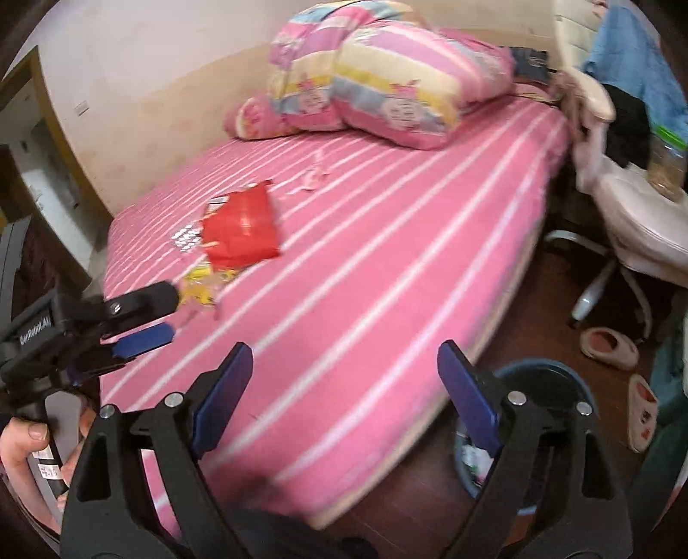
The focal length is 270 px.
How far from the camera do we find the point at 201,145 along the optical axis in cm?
143.5

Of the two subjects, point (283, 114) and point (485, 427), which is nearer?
point (485, 427)

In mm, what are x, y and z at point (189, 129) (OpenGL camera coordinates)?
(-1022, 965, -1324)

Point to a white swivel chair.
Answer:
[637, 215]

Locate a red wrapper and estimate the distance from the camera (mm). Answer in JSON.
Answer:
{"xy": [241, 228], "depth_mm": 388}

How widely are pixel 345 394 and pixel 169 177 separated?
1461 millimetres

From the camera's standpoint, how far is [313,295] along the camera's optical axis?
1.052ft

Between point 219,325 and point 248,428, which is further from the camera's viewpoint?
point 219,325

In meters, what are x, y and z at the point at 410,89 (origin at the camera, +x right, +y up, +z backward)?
(0.136, 0.385, -0.434)

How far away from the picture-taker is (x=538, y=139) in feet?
1.619

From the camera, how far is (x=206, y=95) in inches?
50.68

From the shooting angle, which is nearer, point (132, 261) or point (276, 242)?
point (276, 242)

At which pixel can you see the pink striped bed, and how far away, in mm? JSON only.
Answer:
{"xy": [387, 258], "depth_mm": 335}

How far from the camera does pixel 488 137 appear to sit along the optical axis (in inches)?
20.07

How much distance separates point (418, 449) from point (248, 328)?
21.83 inches

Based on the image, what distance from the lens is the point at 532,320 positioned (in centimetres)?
68.3

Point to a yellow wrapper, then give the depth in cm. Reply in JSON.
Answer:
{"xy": [202, 284], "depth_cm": 38.3}

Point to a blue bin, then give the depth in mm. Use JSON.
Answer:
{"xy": [542, 379], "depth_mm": 369}

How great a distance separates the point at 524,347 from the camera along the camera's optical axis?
63.9 centimetres

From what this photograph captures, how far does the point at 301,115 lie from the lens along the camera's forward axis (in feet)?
2.169

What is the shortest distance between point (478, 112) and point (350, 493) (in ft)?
3.081

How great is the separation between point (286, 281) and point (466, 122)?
2.117ft

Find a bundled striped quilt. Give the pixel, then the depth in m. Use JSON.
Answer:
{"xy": [379, 82], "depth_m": 0.467}
